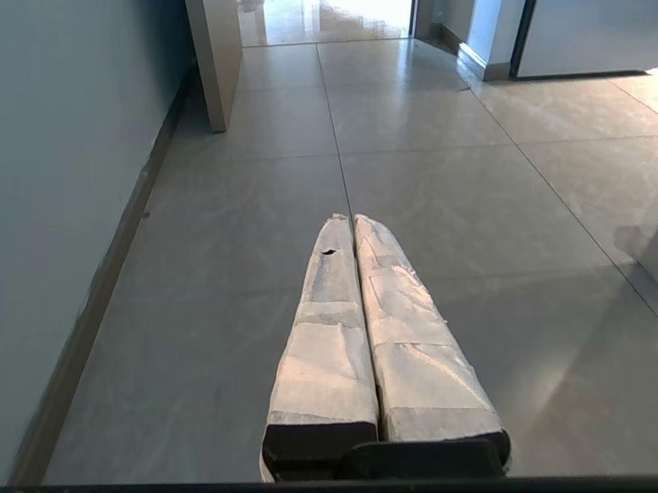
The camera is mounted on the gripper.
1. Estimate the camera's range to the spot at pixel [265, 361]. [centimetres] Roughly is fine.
The camera is 90 cm from the spot at pixel [265, 361].
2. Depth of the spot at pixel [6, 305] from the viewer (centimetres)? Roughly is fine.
Maybe 69 cm.
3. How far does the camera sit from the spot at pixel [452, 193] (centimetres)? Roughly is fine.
Approximately 136 cm.
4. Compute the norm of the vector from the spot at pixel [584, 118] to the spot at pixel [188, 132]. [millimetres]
roughly 1509 mm
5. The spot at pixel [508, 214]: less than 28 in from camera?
no
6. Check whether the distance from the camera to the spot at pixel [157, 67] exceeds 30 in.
yes
